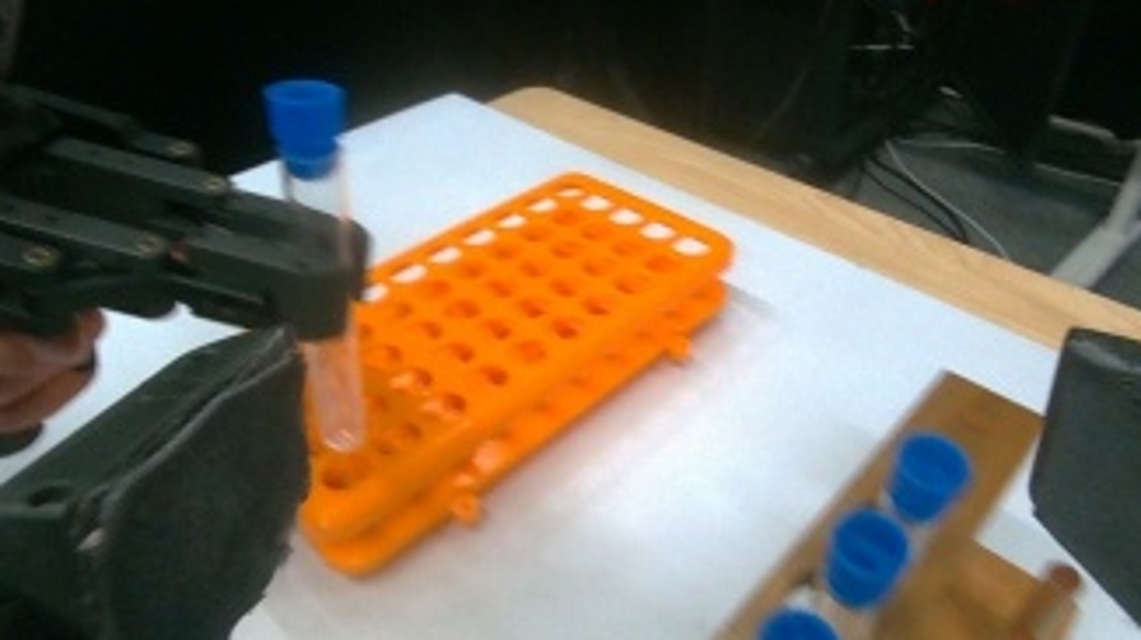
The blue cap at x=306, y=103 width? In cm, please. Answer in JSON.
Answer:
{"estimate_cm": 1.5}
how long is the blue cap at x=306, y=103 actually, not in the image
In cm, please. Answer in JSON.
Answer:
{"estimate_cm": 2.2}
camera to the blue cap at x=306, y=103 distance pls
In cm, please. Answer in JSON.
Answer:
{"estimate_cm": 17.2}
